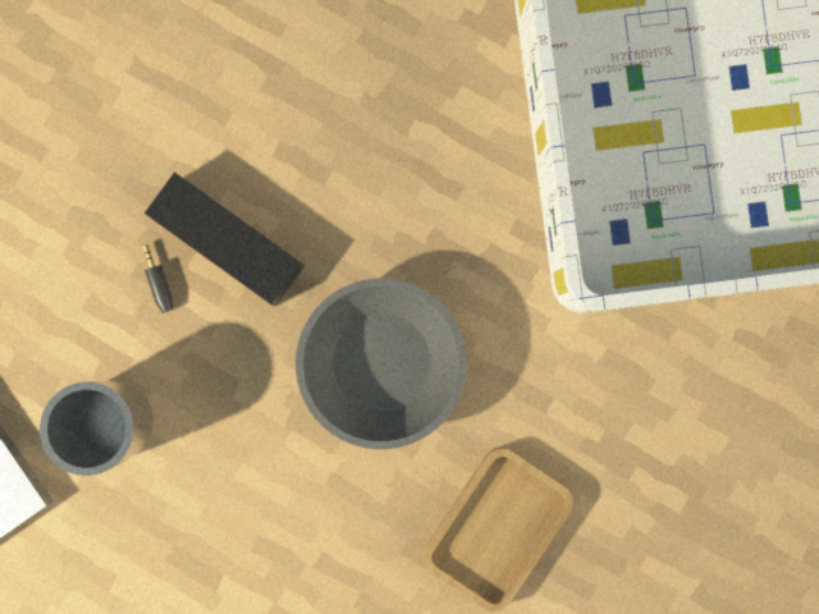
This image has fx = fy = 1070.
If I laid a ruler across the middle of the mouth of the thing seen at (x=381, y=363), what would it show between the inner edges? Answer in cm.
Approximately 8.6cm.

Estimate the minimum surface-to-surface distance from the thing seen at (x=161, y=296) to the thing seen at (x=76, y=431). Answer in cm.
Approximately 4.5cm.

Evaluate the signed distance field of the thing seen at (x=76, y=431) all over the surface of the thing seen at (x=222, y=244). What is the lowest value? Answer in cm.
Approximately 8.4cm.

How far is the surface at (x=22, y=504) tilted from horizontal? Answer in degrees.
Approximately 0°.

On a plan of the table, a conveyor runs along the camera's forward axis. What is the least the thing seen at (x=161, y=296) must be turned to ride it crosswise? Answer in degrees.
Approximately 71°.

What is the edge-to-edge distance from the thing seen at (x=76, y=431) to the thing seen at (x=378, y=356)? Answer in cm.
Approximately 8.6cm.

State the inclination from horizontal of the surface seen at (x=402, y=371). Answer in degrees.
Approximately 0°.

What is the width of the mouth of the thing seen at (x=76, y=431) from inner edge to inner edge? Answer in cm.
Approximately 4.1cm.

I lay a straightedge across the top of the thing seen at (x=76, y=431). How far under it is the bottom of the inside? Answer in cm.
Approximately 5.0cm.

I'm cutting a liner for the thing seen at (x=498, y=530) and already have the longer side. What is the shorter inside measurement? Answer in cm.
Approximately 4.8cm.

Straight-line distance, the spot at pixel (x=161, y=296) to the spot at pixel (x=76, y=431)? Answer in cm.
Approximately 9.0cm.

